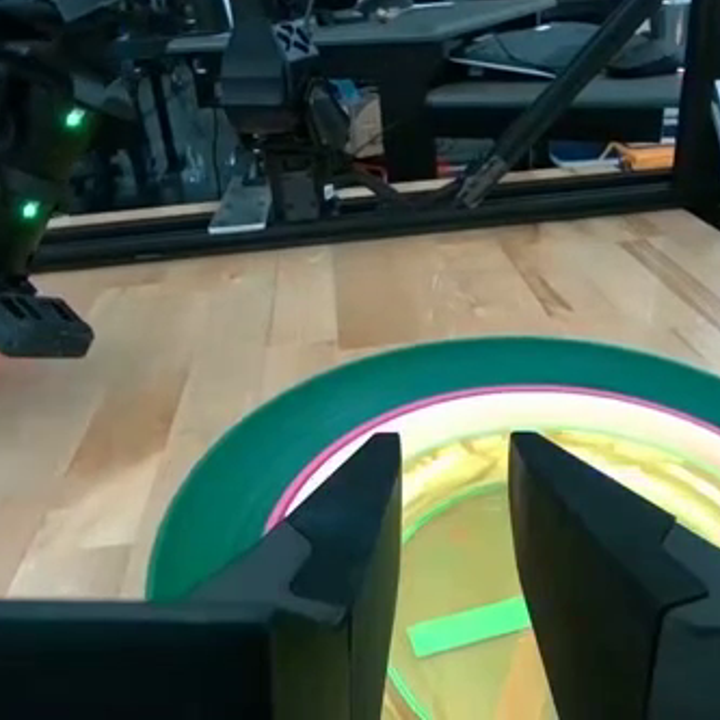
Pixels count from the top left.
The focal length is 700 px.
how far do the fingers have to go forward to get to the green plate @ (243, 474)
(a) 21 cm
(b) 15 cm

b

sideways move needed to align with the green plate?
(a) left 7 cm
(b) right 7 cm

a

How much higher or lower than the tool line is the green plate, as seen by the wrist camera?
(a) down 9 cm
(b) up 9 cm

a

